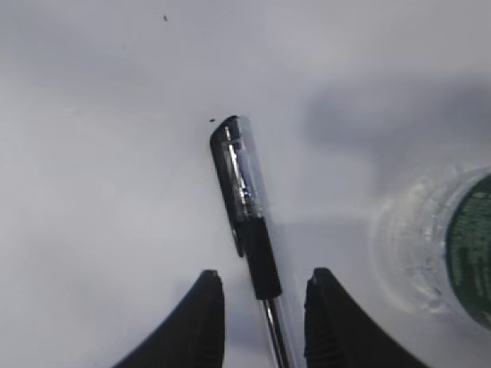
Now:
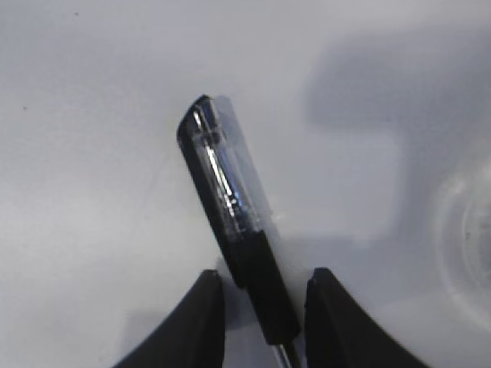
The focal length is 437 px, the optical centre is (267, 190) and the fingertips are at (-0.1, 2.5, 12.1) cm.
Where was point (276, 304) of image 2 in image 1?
[267, 271]
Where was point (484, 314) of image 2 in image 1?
[400, 298]
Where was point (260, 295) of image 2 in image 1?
[256, 263]
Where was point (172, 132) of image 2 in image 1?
[200, 140]
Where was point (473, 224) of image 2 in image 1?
[396, 231]
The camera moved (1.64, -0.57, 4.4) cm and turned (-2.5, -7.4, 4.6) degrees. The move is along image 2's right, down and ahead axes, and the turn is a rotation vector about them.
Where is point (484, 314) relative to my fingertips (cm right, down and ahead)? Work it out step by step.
Same point in image 1: (400, 298)
Lens distortion: small
With the camera's turn undone = (400, 298) rotated by (2.5, 7.4, -4.6) degrees = (471, 269)
Parallax in y = 269 - 314 = -45 px
Pixels from centre = 269 - 190 = 79 px
Depth = (focal length * move down - pixels from centre * move ahead) / parallax = (437 * (-0.57) - 79 * 4.4) / (-45) = (-249.09 - 347.6) / (-45) = -596.69 / (-45) = 13.3 cm
Right of the camera = (x - centre x) * depth / focal length = (484 - 267) * 13.3 / 437 = 6.6 cm
Down from the camera = (y - centre y) * depth / focal length = (314 - 190) * 13.3 / 437 = 3.8 cm
From the fingertips = (right, down, depth) - fingertips = (6.6, 3.8, 13.3) - (-0.1, 2.5, 12.1) = (6.7, 1.3, 1.2) cm
If I closed now, would that point be between the fingertips? no
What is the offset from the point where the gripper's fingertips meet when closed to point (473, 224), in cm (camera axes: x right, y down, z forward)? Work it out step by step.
Same point in image 1: (396, 231)
Lens distortion: small
With the camera's turn undone = (396, 231) rotated by (2.5, 7.4, -4.6) degrees = (462, 200)
Parallax in y = 200 - 224 = -24 px
Pixels from centre = 200 - 190 = 10 px
Depth = (focal length * move down - pixels from centre * move ahead) / parallax = (437 * (-0.57) - 10 * 4.4) / (-24) = (-249.09 - 44) / (-24) = -293.09 / (-24) = 12.2 cm
Right of the camera = (x - centre x) * depth / focal length = (473 - 267) * 12.2 / 437 = 5.8 cm
Down from the camera = (y - centre y) * depth / focal length = (224 - 190) * 12.2 / 437 = 0.9 cm
From the fingertips = (right, down, depth) - fingertips = (5.8, 0.9, 12.2) - (-0.1, 2.5, 12.1) = (5.9, -1.6, 0.1) cm
If I closed now, would that point be between the fingertips? no
